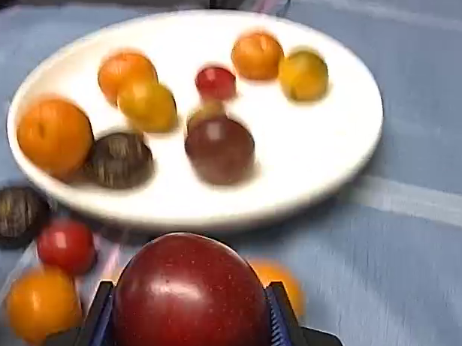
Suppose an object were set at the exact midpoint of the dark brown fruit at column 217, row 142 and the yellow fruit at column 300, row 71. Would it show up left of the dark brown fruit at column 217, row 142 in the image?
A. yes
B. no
B.
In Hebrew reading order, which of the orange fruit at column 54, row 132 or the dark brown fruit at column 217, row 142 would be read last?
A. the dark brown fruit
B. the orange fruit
B.
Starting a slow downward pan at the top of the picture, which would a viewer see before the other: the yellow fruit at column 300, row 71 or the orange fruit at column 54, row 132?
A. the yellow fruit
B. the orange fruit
A.
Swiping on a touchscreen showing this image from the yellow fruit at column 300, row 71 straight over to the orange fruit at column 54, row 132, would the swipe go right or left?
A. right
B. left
B.
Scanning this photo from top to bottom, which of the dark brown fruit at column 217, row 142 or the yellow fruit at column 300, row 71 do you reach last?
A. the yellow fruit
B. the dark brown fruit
B.
